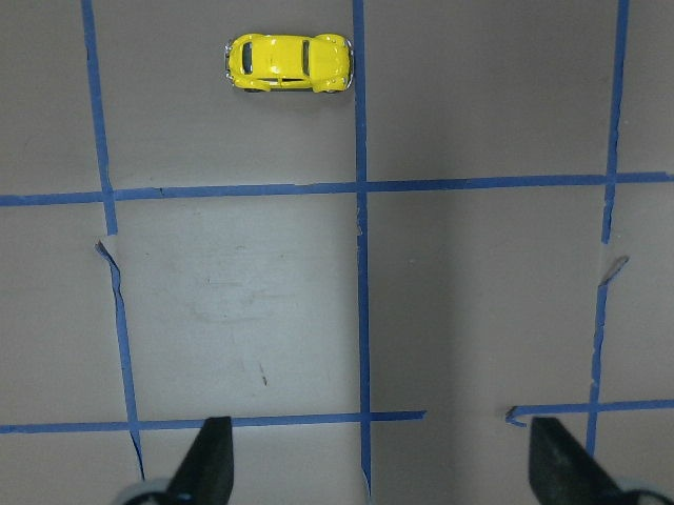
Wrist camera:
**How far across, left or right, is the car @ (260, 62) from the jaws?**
left by 8.2 centimeters

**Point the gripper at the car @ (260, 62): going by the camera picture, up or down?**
up

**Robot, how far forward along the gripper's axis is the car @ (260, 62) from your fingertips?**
28.0 centimeters

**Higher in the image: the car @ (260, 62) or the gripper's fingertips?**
the car @ (260, 62)

